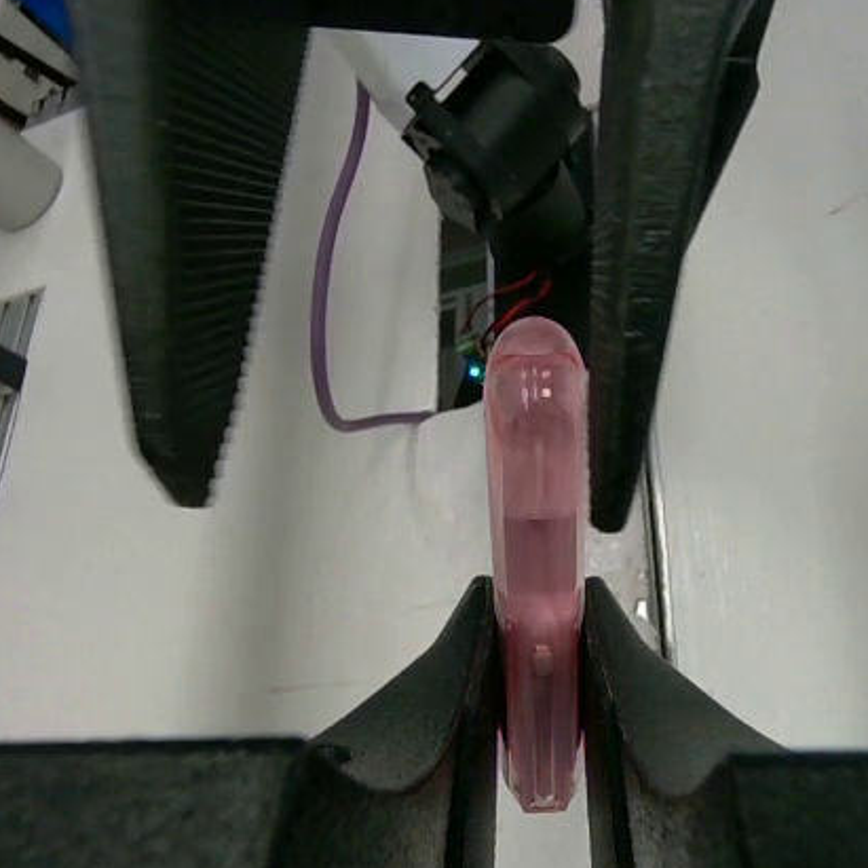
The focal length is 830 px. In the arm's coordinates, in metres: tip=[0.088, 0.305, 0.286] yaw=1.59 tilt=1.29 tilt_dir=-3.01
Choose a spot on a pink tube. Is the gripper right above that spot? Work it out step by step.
Pink tube: pixel (539, 478)
Spot straight below the gripper: (545, 569)
Gap right in the picture ≈ 0.014 m
Gap up in the picture ≈ 0.001 m
Picture right, in the arm's axes = (cos(yaw), sin(yaw)) = (cos(1.59), sin(1.59)) = (-0.019, 1.000)
Picture up, in the arm's axes = (-sin(yaw), cos(yaw)) = (-1.000, -0.019)
Move = gap right × picture right + gap up × picture up = 0.014 × (-0.019, 1.000) + 0.001 × (-1.000, -0.019) = (-0.001, 0.014) m
Goal = tip + move = (0.088, 0.305) + (-0.001, 0.014) = (0.087, 0.319) m
Distance to move = √((-0.001)² + 0.014²) = 0.014 m
Lined up (within 0.02 m)? 0.014 < 0.02, so yes
